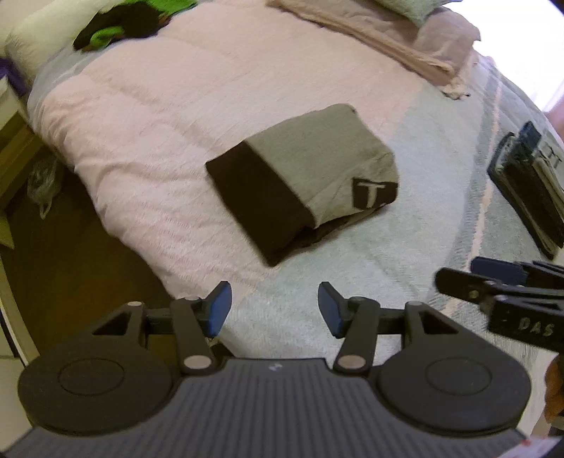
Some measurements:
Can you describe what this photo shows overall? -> A black two-fingered gripper reaches over a bed with a pale, patterned cover in bands of pink and grey. A folded grey-green and dark brown piece of clothing lies in the middle, with other fabric items near the edges. Part of a second black gripper shows on the right, and a brown floor is visible on the left.
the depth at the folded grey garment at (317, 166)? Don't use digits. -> Thirty-eight centimetres
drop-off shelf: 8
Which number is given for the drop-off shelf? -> The drop-off shelf is number 8.
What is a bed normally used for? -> A bed is normally used for sleeping or resting.
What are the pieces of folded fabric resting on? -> They are resting on a bed with a patterned cover.
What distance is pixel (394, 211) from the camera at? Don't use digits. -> Forty-three centimetres
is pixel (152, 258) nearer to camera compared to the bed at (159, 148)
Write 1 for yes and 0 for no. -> 1
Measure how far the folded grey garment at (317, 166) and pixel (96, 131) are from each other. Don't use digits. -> Fifty-one centimetres
